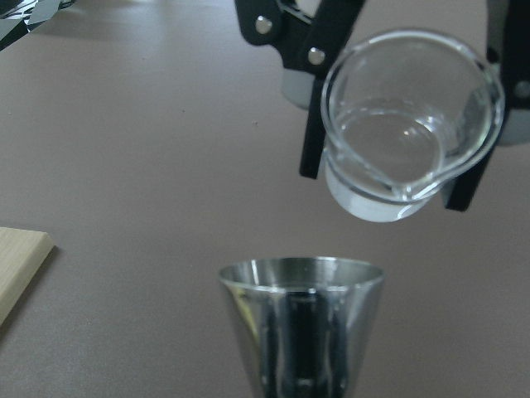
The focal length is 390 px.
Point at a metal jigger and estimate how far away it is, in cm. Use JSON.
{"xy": [302, 313], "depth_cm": 9.1}
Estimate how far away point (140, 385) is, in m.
0.249
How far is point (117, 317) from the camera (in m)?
0.283
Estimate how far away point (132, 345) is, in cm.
26.8
